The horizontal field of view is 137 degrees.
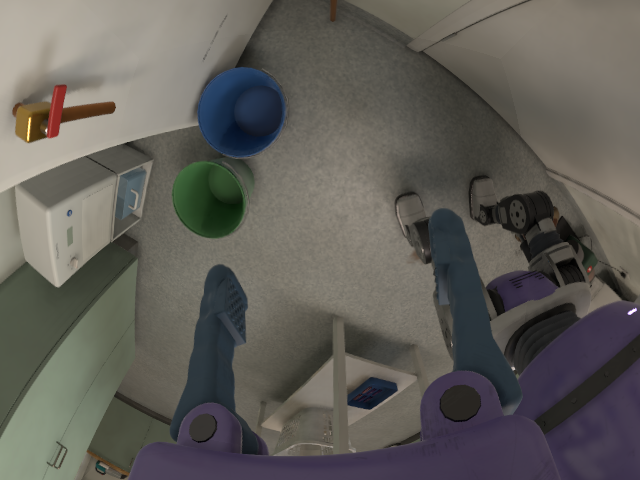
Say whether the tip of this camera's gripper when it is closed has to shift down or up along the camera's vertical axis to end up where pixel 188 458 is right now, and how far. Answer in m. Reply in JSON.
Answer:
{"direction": "down", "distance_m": 0.034}

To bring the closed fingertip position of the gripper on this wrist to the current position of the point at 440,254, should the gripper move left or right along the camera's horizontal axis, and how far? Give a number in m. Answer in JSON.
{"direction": "right", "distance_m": 0.040}

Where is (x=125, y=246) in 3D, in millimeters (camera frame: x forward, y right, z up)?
(1077, -957, -32)

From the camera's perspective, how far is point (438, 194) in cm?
100.5

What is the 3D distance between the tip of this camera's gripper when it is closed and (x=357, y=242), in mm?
995

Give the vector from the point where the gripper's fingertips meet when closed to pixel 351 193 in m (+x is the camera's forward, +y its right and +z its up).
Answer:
(0.884, 0.116, 0.190)

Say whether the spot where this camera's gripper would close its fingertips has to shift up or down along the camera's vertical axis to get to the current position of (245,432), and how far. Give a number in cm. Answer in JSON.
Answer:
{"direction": "down", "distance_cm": 4.4}

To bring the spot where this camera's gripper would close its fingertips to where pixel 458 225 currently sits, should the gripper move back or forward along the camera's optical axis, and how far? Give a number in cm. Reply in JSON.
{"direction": "back", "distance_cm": 2.9}

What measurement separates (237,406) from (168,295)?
4.045 ft

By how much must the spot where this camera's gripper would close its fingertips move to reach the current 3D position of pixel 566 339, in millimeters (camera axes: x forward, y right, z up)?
(134, 377, -144)

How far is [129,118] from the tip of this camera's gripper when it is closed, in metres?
0.538

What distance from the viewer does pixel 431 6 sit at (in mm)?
415

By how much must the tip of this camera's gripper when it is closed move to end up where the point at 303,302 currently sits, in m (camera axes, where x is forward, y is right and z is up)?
(1.145, -0.086, -0.294)

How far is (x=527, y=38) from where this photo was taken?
313 millimetres

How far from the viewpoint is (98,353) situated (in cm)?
87.8

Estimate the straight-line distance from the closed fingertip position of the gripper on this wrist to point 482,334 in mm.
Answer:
86

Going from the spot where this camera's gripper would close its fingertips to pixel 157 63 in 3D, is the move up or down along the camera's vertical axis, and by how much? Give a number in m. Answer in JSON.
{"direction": "up", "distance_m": 0.364}

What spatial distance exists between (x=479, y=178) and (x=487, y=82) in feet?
1.336

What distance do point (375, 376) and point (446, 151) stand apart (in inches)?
43.39

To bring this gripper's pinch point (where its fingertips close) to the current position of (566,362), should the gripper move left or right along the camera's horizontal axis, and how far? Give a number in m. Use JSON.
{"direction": "right", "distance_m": 0.348}
